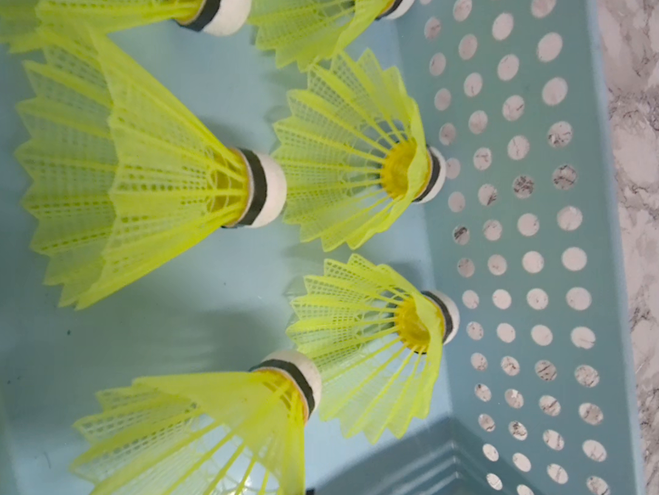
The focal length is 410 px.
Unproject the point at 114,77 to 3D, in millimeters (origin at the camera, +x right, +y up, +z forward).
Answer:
(-48, 35, 91)

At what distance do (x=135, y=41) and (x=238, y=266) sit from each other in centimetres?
8.1

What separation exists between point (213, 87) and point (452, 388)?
17.9cm

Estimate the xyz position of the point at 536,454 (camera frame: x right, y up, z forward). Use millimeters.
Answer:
(94, -90, 190)

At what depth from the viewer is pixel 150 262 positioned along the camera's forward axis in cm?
10.7

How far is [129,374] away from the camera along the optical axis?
0.429ft

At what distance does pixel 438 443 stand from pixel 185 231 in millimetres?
177

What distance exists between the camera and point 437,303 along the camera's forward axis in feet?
0.619

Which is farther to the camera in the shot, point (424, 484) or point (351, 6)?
point (424, 484)

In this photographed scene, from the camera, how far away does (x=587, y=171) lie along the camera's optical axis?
0.538 ft

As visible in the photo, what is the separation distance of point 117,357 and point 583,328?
0.579 ft

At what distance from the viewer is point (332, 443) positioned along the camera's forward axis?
0.591ft

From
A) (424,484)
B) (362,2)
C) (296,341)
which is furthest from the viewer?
(424,484)

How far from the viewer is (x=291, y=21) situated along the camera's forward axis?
6.72 inches

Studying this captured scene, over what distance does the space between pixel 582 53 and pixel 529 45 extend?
0.77 inches

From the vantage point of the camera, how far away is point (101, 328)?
127 mm

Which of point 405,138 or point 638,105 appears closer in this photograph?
point 405,138

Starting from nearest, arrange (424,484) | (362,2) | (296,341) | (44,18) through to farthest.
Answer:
(44,18) → (362,2) → (296,341) → (424,484)

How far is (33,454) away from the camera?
0.112 metres

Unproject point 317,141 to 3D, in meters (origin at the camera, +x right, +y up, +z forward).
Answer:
(-0.006, 0.041, 0.177)

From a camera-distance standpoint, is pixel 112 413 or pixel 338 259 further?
pixel 338 259

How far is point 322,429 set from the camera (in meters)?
0.178

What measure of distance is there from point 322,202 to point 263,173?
0.044 m
